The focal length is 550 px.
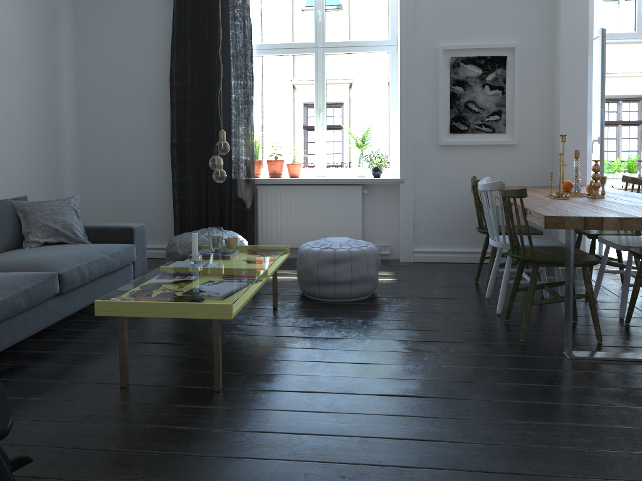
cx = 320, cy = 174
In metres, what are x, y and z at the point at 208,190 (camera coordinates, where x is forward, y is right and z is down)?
(5.11, -1.04, 0.15)

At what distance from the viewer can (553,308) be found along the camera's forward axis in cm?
356

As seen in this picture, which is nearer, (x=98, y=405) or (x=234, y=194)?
(x=98, y=405)

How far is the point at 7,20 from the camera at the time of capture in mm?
4397

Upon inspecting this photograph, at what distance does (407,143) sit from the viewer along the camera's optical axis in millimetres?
5017

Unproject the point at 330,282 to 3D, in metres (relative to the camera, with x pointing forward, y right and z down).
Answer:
(3.74, 0.07, 0.73)

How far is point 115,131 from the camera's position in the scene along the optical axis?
17.6 feet

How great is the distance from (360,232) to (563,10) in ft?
8.52

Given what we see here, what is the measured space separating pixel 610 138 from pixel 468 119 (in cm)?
957

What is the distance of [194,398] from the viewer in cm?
231

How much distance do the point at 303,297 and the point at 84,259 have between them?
146 cm

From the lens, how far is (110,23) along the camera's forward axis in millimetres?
5315

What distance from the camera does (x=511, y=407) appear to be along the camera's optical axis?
220cm

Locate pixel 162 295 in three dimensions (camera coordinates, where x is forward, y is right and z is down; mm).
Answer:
(9268, -2658, 2026)

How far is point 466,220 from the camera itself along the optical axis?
5.01 metres

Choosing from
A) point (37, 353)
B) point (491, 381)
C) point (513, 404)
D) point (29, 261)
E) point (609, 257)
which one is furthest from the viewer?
point (609, 257)

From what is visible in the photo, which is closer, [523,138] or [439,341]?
[439,341]

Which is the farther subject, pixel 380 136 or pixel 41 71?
pixel 380 136

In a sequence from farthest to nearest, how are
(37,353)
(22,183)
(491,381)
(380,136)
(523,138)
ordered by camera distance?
(380,136), (523,138), (22,183), (37,353), (491,381)

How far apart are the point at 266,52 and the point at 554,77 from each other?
275 cm

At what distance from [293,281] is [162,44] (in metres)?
2.61

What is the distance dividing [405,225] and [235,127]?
180 cm

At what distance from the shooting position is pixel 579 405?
2.22 metres
